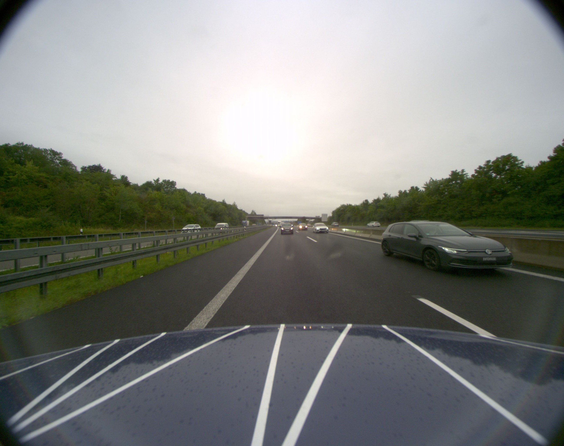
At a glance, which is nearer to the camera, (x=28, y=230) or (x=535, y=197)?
(x=28, y=230)

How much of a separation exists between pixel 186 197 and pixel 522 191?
81.3 m

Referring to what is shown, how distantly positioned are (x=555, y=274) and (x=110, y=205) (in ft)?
196

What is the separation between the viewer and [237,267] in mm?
7584

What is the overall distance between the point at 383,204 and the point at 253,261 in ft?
235

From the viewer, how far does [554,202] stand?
89.5ft

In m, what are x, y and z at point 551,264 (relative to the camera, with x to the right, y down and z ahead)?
(7.56, 1.11, 5.58)

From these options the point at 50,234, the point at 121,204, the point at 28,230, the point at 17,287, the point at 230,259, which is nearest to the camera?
the point at 17,287

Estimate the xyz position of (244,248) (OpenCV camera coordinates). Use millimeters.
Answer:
(-2655, 1596, 13698)

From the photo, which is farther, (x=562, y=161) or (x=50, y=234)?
(x=562, y=161)

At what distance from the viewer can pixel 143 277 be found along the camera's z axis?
21.8 ft

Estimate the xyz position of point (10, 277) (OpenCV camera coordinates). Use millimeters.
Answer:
(-8280, 1601, 6012)

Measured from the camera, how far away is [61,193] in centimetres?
3539

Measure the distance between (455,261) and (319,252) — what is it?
5821 millimetres

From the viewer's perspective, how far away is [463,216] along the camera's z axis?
3876 cm

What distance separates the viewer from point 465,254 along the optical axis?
579cm

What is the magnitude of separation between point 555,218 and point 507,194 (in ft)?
32.7

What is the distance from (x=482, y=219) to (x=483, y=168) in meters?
10.7

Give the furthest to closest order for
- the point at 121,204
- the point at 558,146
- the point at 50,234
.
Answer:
the point at 121,204, the point at 558,146, the point at 50,234

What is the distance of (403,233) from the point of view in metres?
7.49

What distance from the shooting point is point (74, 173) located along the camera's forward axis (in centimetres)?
4464

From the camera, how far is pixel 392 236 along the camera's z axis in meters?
8.07

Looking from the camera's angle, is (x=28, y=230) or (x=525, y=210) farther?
(x=525, y=210)
